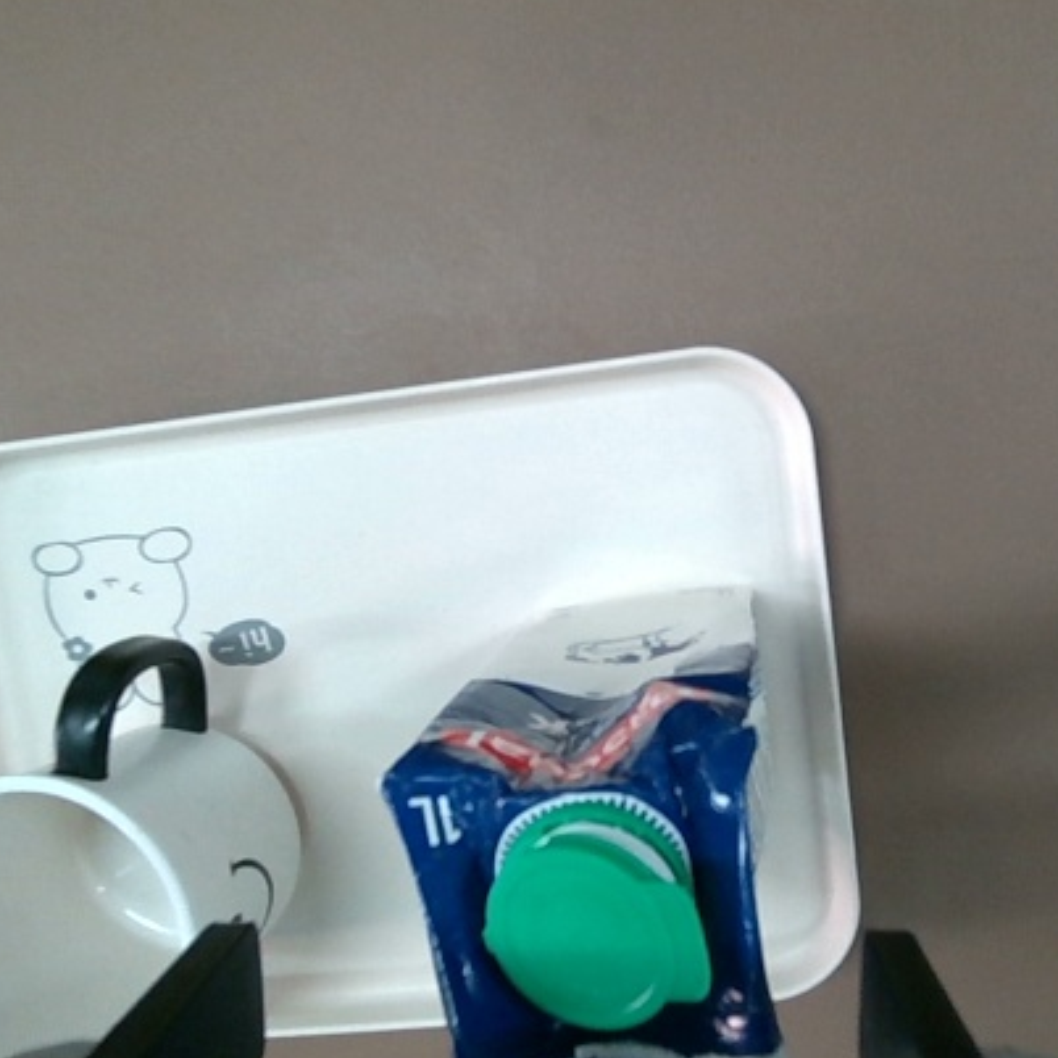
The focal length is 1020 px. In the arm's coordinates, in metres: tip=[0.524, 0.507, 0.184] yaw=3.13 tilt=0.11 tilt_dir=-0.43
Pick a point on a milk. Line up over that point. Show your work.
Milk: pixel (593, 927)
Where the gripper would land: (571, 956)
Gap right in the image ≈ 0.006 m
Gap up in the image ≈ 0.012 m
Image right, in the arm's axes = (cos(yaw), sin(yaw)) = (cos(3.13), sin(3.13)) = (-1.000, 0.012)
Image up, in the arm's axes = (-sin(yaw), cos(yaw)) = (-0.012, -1.000)
Move = gap right * image right + gap up * image up = 0.006 * (-1.000, 0.012) + 0.012 * (-0.012, -1.000) = (-0.006, -0.012) m
Target = tip + move = (0.524, 0.507) + (-0.006, -0.012) = (0.518, 0.495) m
Distance to move = sqrt((-0.006)^2 + (-0.012)^2) = 0.013 m
Already lined up (within 0.02 m)? 0.013 < 0.02, so yes
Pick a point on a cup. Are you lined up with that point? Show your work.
Cup: pixel (56, 901)
Where the gripper would land: (571, 956)
Gap right in the image ≈ -0.204 m
Gap up in the image ≈ -0.056 m, ignoring height (the point only appears above the landing spot because of the viewpoint)
Image right, in the arm's axes = (cos(yaw), sin(yaw)) = (cos(3.13), sin(3.13)) = (-1.000, 0.012)
Image up, in the arm's axes = (-sin(yaw), cos(yaw)) = (-0.012, -1.000)
Move = gap right * image right + gap up * image up = -0.204 * (-1.000, 0.012) + (-0.056) * (-0.012, -1.000) = (0.205, 0.054) m
Target = tip + move = (0.524, 0.507) + (0.205, 0.054) = (0.729, 0.561) m
Distance to move = sqrt(0.205^2 + 0.054^2) = 0.212 m
Lined up (within 0.02 m)? 0.212 >= 0.02, so no
